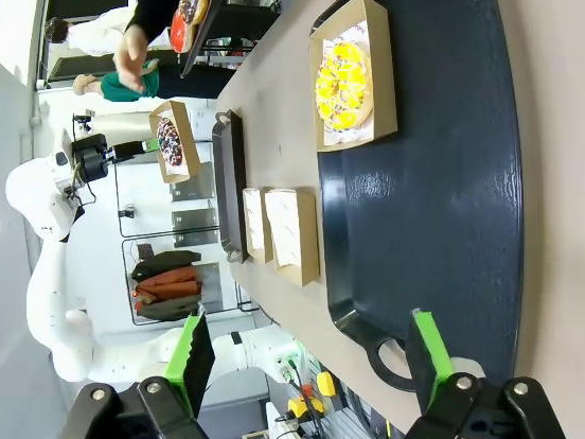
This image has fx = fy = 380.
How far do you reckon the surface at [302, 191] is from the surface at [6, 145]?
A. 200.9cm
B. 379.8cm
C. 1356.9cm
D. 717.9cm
B
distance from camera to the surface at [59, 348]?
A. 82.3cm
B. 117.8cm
A
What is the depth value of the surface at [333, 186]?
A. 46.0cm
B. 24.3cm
A
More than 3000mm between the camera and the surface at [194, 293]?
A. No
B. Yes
B
